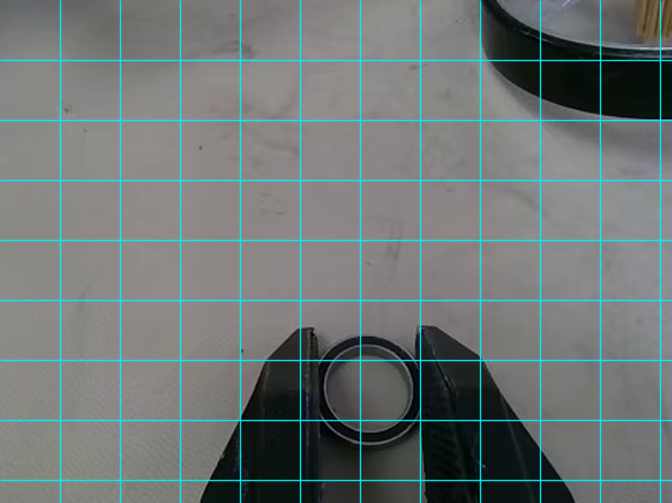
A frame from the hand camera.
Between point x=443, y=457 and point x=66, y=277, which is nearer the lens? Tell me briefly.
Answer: Point x=443, y=457 is nearer.
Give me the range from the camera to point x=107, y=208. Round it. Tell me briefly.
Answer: I'd say 13 cm.
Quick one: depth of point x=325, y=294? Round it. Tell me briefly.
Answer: That's 11 cm.
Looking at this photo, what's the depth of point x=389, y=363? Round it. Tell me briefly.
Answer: 10 cm or so.
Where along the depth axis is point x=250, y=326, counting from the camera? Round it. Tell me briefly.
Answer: The depth is 11 cm.
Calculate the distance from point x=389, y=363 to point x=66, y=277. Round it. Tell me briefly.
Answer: Roughly 7 cm in a straight line.
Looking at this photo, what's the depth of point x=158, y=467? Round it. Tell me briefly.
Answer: The camera is 10 cm from point x=158, y=467.
